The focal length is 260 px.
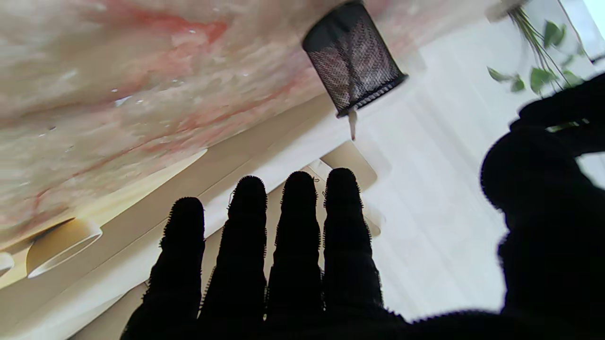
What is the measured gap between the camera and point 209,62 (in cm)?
24.7

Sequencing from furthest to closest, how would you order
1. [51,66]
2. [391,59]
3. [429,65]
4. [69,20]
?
[429,65], [391,59], [51,66], [69,20]

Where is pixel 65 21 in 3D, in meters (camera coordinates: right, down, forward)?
(-0.120, -0.078, 0.133)

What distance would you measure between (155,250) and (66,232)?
0.538ft

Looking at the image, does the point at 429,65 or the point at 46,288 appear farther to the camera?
the point at 429,65

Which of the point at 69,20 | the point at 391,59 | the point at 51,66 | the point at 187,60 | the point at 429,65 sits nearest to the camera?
the point at 69,20

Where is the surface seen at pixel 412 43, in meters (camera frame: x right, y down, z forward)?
(0.272, -0.287, 0.586)

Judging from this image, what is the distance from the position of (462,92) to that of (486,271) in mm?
464

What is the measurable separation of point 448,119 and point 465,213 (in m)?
0.24

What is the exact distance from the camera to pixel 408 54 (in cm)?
68.7

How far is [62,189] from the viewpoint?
0.34 meters

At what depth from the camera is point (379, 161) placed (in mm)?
616

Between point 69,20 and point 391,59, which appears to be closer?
point 69,20

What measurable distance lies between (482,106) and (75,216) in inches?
39.15

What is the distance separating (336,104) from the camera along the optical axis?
0.30 meters

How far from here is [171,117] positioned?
314 millimetres

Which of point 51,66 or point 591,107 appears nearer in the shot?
point 51,66

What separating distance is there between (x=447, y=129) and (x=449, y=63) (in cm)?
21.1

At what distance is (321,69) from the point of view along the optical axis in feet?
0.98

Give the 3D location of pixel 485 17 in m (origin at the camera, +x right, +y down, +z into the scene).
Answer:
(0.561, -0.442, 0.744)

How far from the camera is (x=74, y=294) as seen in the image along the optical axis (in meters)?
0.44

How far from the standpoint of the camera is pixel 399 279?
21.79 inches

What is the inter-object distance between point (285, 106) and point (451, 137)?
0.44m
